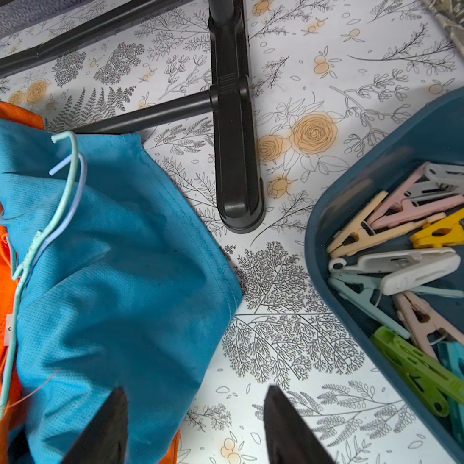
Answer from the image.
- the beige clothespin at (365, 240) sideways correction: Right by 13 centimetres
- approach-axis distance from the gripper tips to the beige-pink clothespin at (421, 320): 9 centimetres
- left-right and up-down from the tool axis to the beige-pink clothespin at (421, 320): Right by 16 centimetres; down by 5 centimetres
